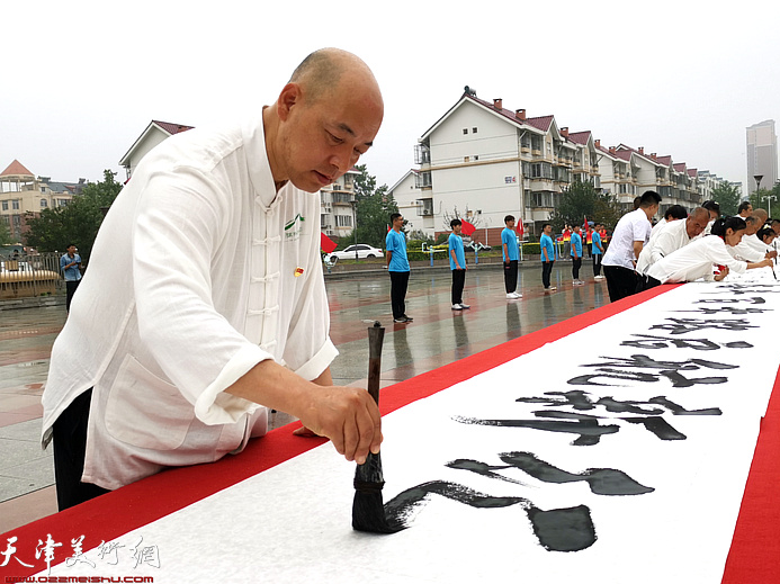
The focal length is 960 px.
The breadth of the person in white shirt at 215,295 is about 0.64 metres.
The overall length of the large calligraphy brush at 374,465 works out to 0.37 metres.
